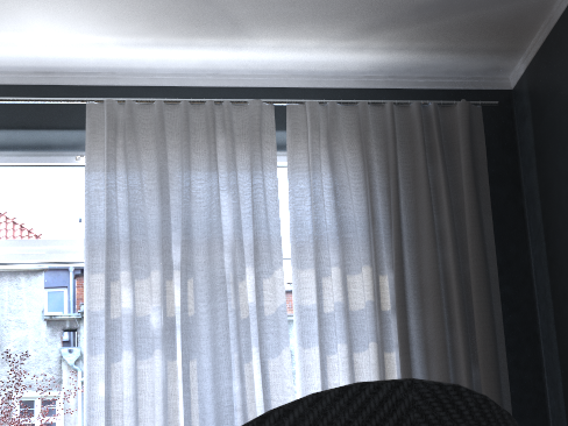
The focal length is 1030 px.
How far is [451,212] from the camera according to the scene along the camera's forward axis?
184 inches

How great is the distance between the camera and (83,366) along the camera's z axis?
4715mm

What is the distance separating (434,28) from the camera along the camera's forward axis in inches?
185

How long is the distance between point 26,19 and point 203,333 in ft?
4.94

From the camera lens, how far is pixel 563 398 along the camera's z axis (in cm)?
444

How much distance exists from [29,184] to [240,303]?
4.16ft

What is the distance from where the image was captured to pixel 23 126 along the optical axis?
4.86m

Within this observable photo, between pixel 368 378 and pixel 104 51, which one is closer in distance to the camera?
pixel 368 378

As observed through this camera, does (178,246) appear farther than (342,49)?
No

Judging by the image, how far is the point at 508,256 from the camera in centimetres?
486

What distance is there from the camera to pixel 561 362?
447cm

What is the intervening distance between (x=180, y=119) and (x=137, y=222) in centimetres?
54

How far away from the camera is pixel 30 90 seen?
493 centimetres

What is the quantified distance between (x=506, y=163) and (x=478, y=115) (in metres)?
0.30

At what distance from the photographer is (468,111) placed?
4850 millimetres

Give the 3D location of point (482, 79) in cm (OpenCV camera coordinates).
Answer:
(98, -66, 515)

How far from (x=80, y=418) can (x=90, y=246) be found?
788mm

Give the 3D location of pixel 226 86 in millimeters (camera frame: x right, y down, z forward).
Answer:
(-270, -595, 5028)

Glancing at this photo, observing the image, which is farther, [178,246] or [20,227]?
[20,227]

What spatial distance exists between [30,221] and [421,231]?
1822 mm

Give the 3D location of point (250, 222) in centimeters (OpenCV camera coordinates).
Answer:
(-15, 5, 463)
